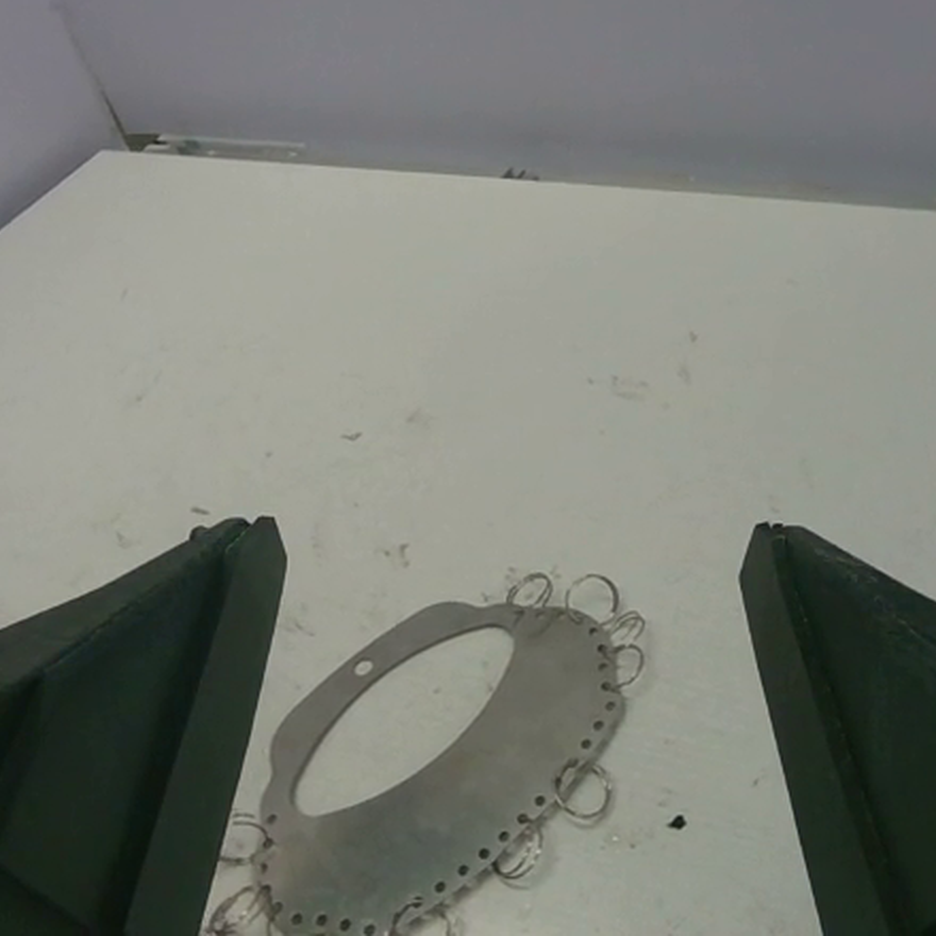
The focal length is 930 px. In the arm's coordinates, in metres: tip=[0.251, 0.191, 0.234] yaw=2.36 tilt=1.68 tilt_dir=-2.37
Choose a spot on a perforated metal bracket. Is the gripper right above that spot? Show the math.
Perforated metal bracket: at (369, 862)
Where the gripper would land: below the picture
Gap right in the picture ~ -0.100 m
Gap up in the picture ~ 0.044 m
Picture right, in the arm's axes = (cos(yaw), sin(yaw)) = (cos(2.36), sin(2.36)) = (-0.710, 0.704)
Picture up, in the arm's axes = (-sin(yaw), cos(yaw)) = (-0.704, -0.710)
Move = gap right * picture right + gap up * picture up = -0.100 * (-0.710, 0.704) + 0.044 * (-0.704, -0.710) = (0.040, -0.102) m
Target = tip + move = (0.251, 0.191) + (0.040, -0.102) = (0.291, 0.089) m
Distance to move = sqrt(0.040**2 + (-0.102)**2) = 0.110 m
Lined up (within 0.02 m)? 0.110 >= 0.02, so no
